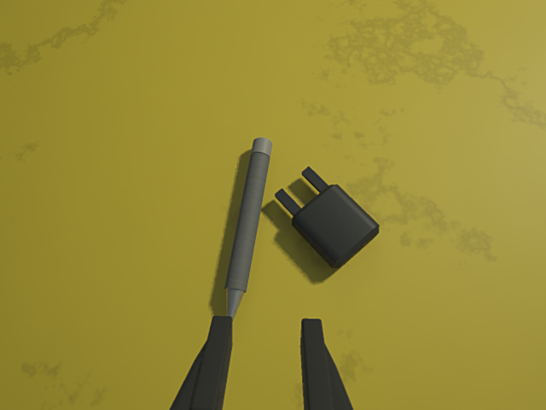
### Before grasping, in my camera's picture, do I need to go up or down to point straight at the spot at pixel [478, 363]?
down

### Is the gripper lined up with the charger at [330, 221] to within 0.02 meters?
no

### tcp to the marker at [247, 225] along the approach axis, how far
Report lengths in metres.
0.109 meters

